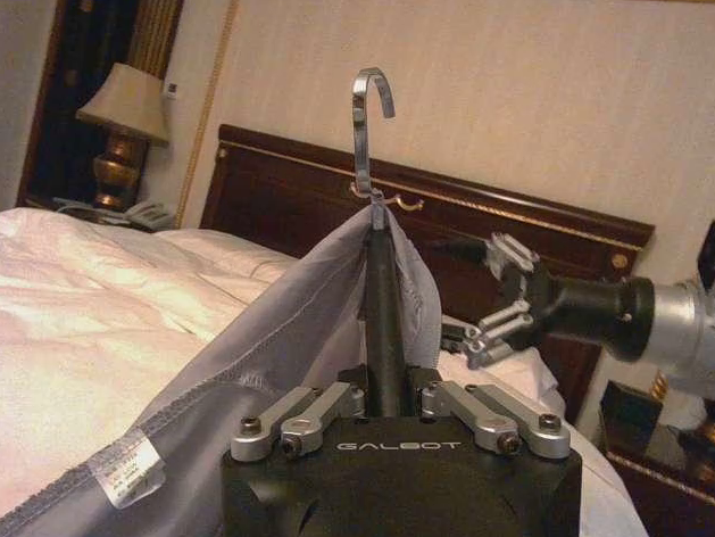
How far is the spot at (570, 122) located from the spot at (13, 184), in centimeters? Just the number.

357.1

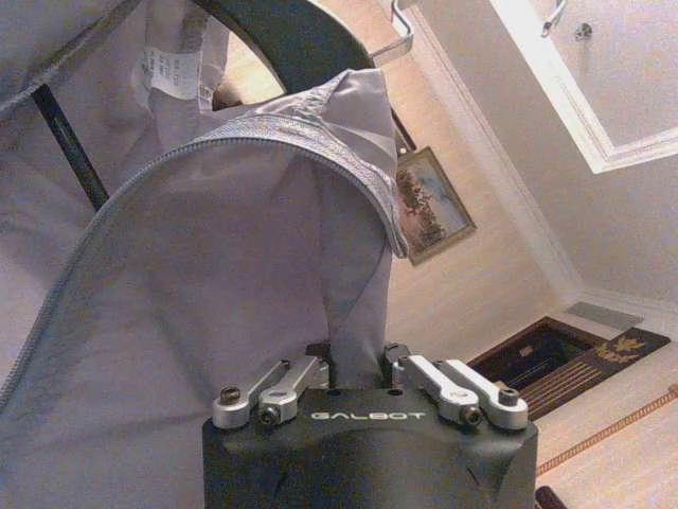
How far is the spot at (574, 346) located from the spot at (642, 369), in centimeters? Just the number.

72.7

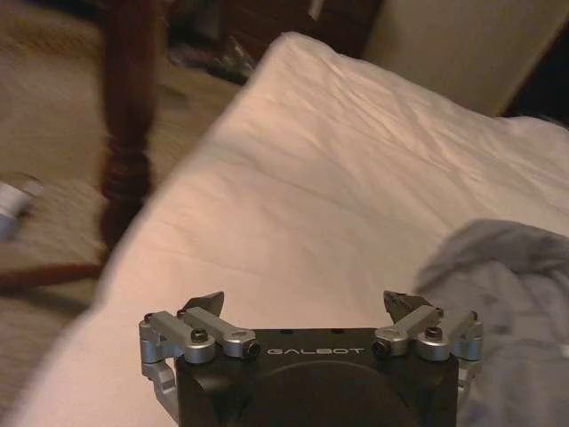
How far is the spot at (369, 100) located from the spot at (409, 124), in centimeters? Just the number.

15.8

